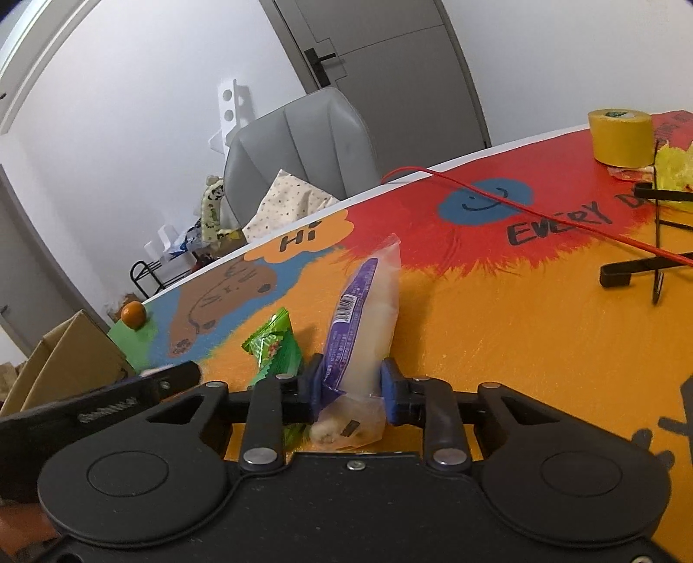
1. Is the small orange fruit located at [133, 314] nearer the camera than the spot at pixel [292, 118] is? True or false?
True
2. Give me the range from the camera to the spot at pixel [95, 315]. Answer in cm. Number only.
213.9
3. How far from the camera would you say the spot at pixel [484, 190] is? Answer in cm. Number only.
30.4
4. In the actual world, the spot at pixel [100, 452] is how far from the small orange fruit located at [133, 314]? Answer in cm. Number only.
45.7
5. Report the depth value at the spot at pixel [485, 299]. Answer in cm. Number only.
19.8
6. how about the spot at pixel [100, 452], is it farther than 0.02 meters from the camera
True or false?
True
